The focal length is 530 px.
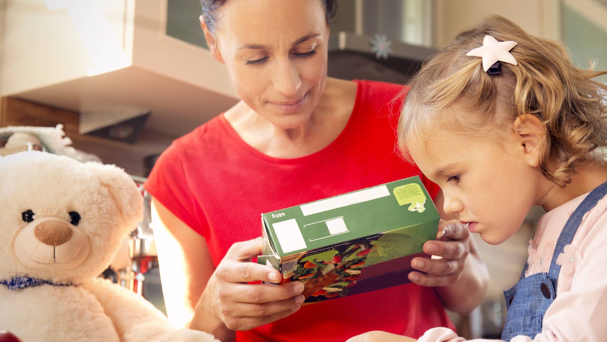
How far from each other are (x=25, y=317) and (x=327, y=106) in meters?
0.61

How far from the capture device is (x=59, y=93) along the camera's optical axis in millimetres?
1130

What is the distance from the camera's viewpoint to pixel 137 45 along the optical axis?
3.83ft

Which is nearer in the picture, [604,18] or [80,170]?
[80,170]

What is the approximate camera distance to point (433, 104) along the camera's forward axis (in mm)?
691

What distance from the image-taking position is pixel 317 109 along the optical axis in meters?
1.01

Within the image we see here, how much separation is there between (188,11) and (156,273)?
0.61 m

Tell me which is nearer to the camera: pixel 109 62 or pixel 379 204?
pixel 379 204

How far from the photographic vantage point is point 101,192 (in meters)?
0.72

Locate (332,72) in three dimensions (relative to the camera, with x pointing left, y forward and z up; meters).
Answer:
(-0.09, 1.72, 0.32)

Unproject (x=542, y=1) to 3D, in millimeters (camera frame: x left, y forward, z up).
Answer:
(-644, 1438, 458)

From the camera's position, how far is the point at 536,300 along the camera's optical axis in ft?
2.08

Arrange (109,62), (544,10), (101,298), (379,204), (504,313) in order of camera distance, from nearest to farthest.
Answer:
(379,204) < (101,298) < (109,62) < (544,10) < (504,313)

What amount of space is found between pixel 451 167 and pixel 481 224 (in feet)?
0.26

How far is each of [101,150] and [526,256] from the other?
1.81 m

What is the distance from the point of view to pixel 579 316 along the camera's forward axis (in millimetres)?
517

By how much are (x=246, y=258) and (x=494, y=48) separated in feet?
1.38

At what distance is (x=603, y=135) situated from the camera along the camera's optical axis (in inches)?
26.5

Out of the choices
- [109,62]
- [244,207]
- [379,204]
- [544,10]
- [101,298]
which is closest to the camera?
[379,204]

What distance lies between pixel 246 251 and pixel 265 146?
0.30m

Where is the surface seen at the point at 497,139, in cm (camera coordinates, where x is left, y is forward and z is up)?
(-24, 65, 4)

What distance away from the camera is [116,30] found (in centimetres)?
108

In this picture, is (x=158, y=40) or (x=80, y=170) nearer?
(x=80, y=170)
